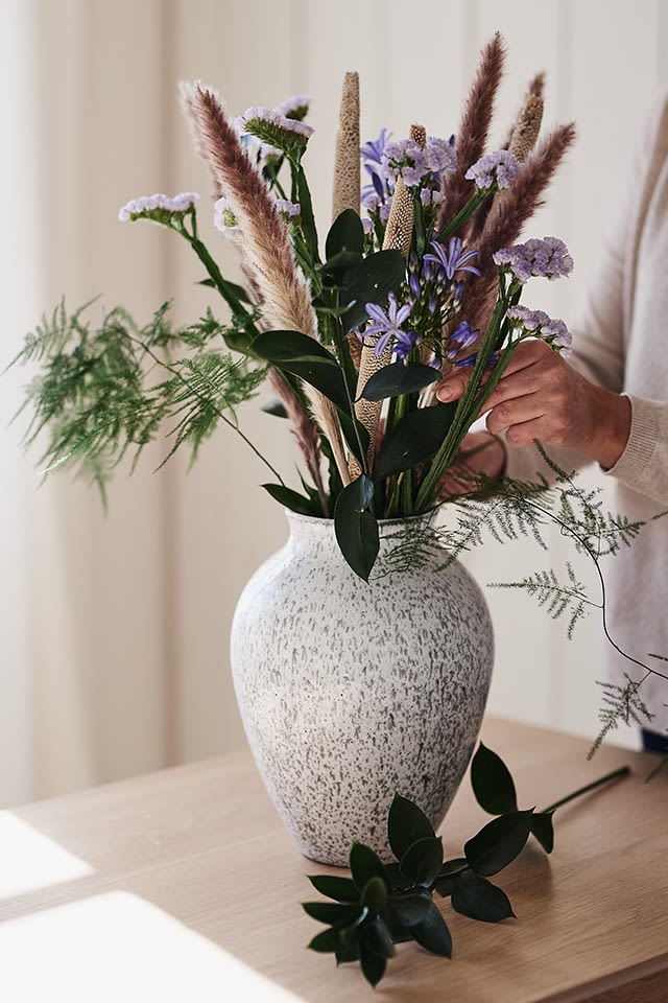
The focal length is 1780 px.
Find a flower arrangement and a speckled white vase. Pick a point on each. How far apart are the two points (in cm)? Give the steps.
Flower arrangement: at (327, 306), depth ≈ 130.8 cm
Speckled white vase: at (359, 687), depth ≈ 138.5 cm
Gap in the image plane ≈ 28.9 cm
Depth gap = 138.5 − 130.8 = 7.7 cm
Total distance = √(gap in the image plane² + depth gap²) = √(28.9² + 7.7²) = 29.9 cm
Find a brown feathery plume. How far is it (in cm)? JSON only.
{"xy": [264, 243], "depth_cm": 131.0}
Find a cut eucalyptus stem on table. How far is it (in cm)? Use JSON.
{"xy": [427, 871], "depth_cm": 135.0}
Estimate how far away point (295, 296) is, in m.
1.34
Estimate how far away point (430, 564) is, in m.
1.45
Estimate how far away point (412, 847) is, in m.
1.34
